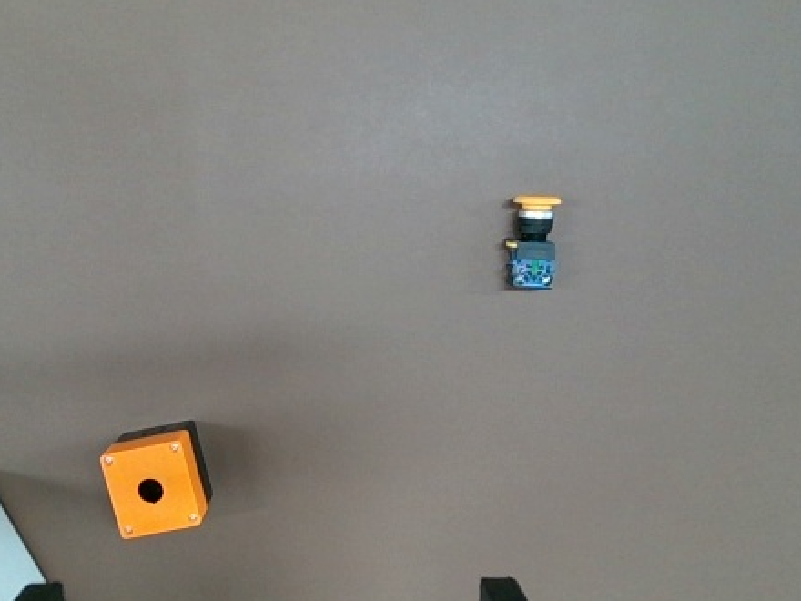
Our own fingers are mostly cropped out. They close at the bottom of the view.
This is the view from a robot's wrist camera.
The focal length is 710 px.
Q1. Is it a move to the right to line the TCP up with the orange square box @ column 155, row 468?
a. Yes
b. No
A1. b. No

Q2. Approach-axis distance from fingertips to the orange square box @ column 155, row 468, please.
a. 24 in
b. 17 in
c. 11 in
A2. b. 17 in

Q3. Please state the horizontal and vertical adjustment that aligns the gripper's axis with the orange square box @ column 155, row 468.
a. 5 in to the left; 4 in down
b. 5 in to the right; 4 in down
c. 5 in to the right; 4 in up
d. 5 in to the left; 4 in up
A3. a. 5 in to the left; 4 in down

